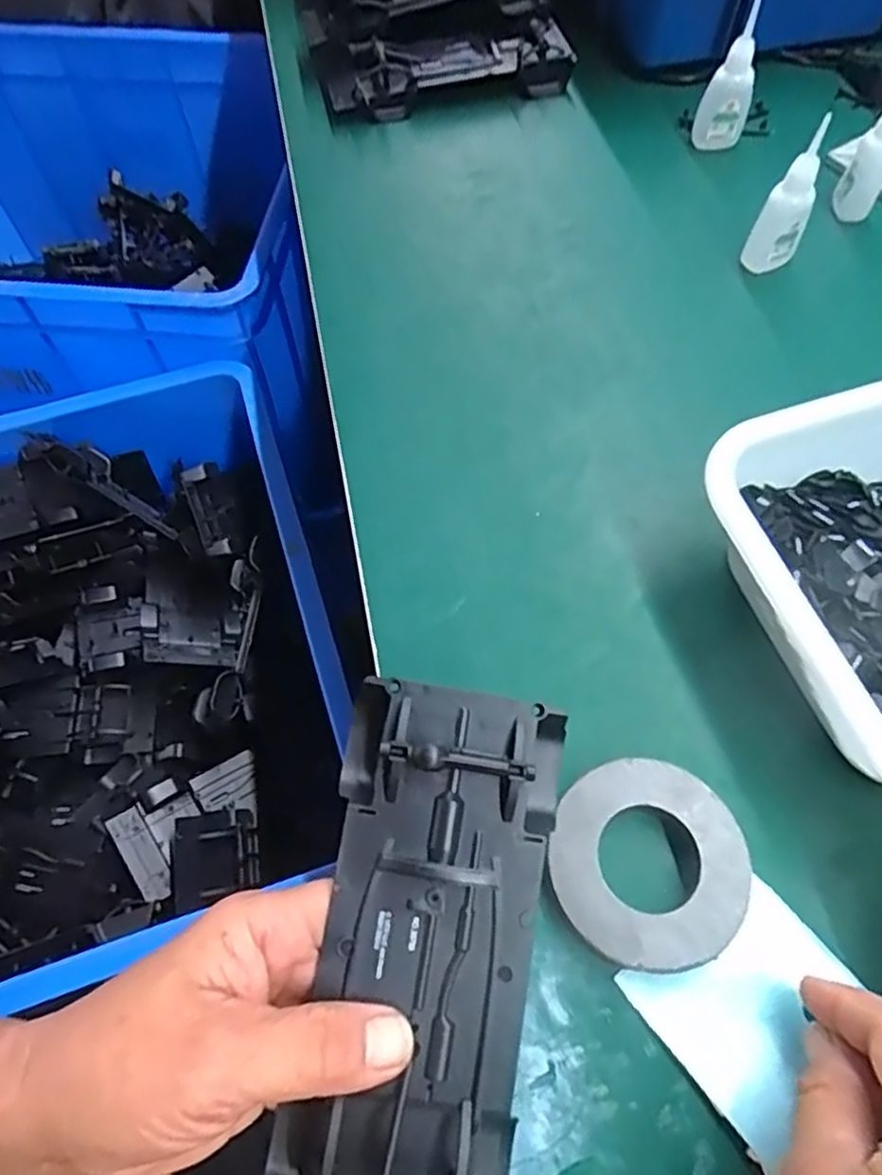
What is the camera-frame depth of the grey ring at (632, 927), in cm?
26.8
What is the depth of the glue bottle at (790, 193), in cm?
40.9
